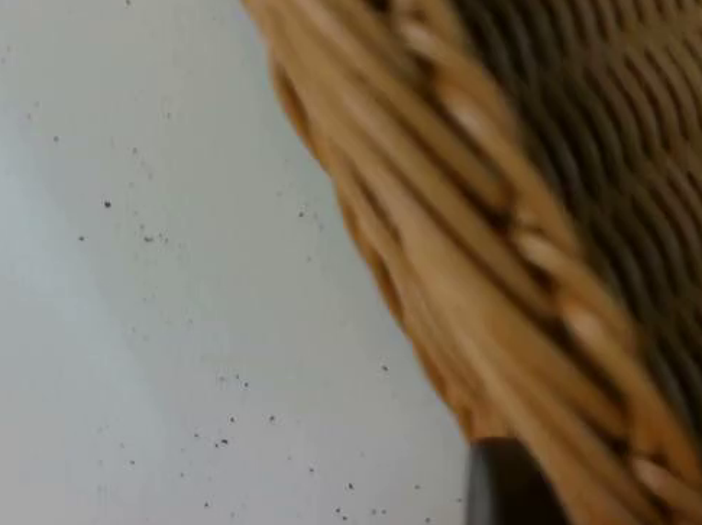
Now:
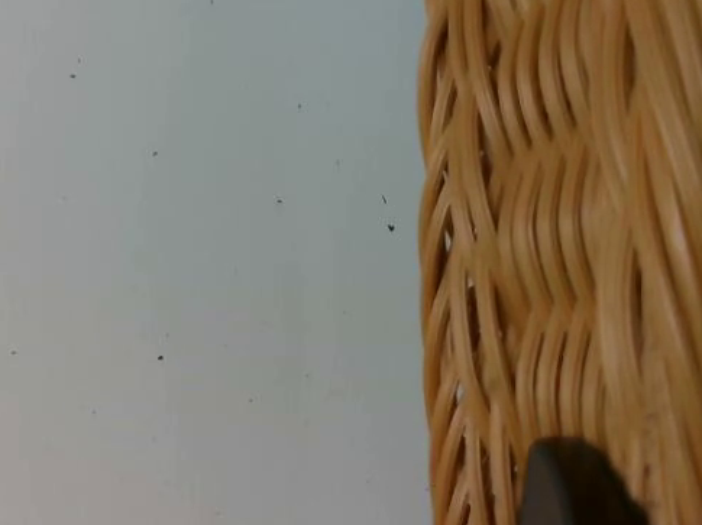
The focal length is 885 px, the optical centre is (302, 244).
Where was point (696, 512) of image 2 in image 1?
moved
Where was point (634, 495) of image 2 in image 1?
on the gripper
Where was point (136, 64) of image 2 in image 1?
out of view
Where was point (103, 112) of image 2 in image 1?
out of view
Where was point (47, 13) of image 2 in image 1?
out of view
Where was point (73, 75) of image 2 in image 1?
out of view
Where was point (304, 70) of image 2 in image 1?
out of view
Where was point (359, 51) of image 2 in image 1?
out of view
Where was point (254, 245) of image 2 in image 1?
out of view
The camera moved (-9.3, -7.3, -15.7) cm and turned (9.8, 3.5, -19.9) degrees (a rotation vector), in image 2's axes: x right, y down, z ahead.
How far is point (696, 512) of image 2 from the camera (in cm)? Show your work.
Match in image 1: it moved, so can't triangulate
Estimated depth ≈ 9.1 cm
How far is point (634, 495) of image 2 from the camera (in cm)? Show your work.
Match in image 1: it moves with the camera, so can't triangulate
Estimated depth ≈ 9.8 cm
